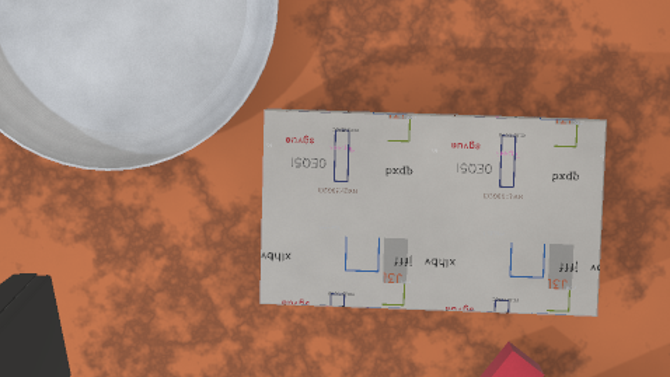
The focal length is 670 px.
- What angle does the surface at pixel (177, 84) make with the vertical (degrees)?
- 90°
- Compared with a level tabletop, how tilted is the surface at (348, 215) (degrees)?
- 0°
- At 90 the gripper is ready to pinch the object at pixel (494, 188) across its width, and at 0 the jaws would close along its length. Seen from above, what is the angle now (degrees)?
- 2°
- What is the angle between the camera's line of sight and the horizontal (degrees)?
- 81°
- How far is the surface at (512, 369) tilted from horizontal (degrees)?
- 0°
